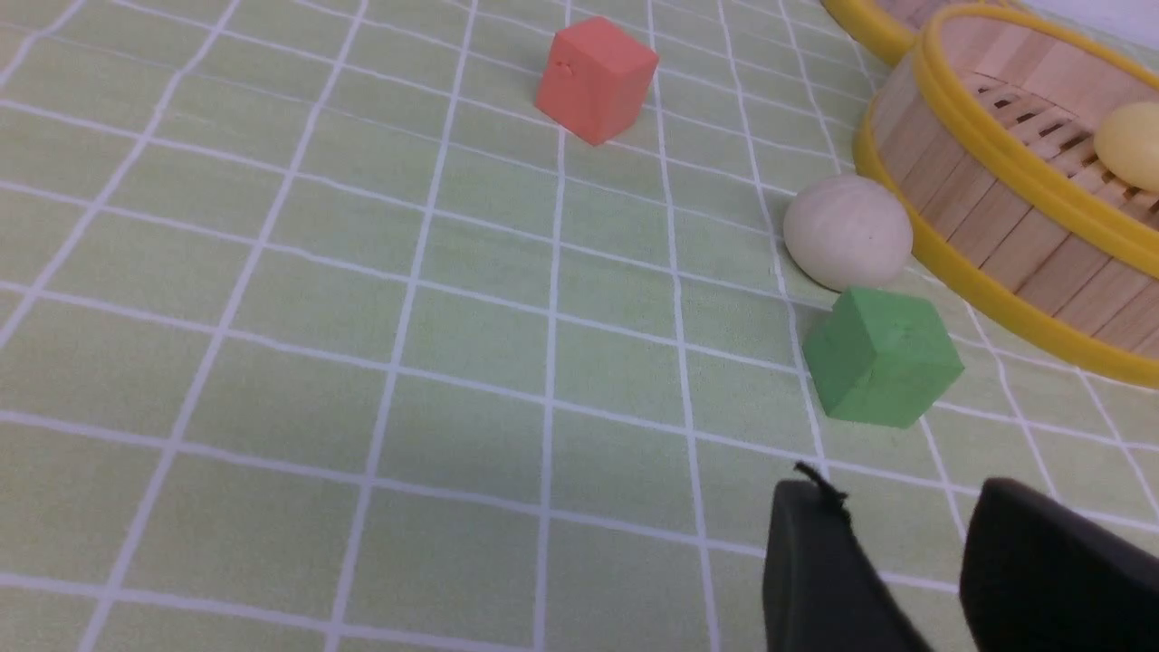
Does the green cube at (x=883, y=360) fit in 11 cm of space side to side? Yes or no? Yes.
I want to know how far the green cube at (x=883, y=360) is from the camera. 274 mm.
